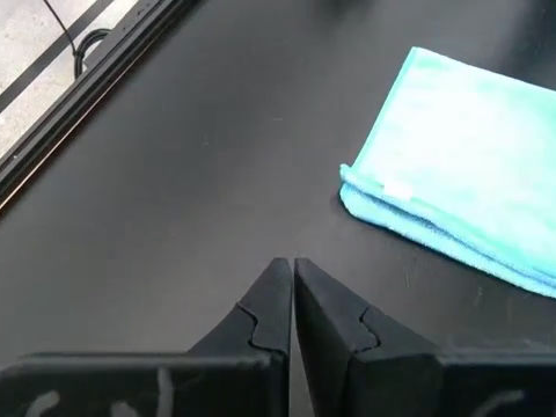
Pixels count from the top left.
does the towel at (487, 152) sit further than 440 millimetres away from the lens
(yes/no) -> no
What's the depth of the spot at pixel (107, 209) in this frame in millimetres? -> 341 millimetres
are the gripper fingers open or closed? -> they look closed, with the tips pretty much together.
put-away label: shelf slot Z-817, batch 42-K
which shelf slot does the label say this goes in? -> slot Z-817
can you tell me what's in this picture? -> a black gripper is pointed at a dark tabletop with a cloth lying on the right side, and a cable is visible past the table edge at the top left.
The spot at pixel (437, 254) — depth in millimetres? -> 311 millimetres
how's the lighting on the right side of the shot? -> bright, a bit washed out on the cloth
